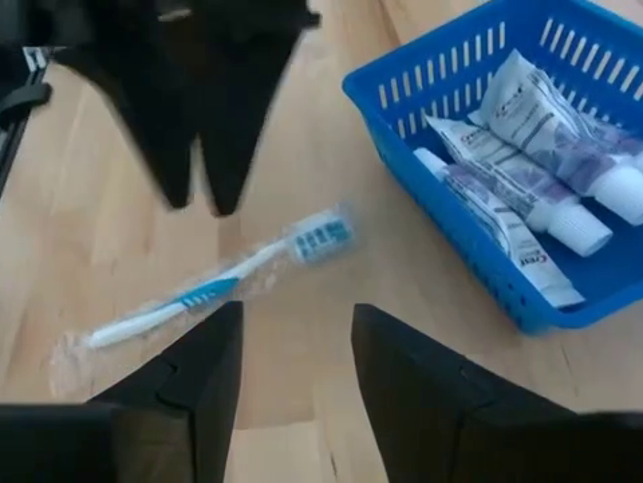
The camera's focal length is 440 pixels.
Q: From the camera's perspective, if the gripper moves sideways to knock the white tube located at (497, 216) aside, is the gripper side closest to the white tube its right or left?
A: right
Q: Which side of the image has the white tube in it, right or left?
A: right
